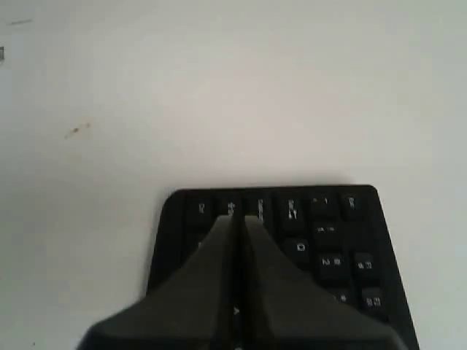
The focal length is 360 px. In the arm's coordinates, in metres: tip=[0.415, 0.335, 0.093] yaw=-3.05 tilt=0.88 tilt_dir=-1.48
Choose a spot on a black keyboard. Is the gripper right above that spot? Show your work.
Black keyboard: at (330, 229)
Where the gripper would land: (231, 308)
Error right in the picture ≈ 0.058 m
Error up in the picture ≈ 0.042 m
Picture right, in the arm's axes = (cos(yaw), sin(yaw)) = (cos(-3.05), sin(-3.05)) = (-0.996, -0.091)
Picture up, in the arm's axes = (-sin(yaw), cos(yaw)) = (0.091, -0.996)
Move = error right × picture right + error up × picture up = 0.058 × (-0.996, -0.091) + 0.042 × (0.091, -0.996) = (-0.054, -0.047) m
Goal = tip + move = (0.415, 0.335) + (-0.054, -0.047) = (0.361, 0.288) m
Length of the move = √((-0.054)² + (-0.047)²) = 0.072 m
Lined up (within 0.02 m)? 0.072 ≥ 0.02, so no
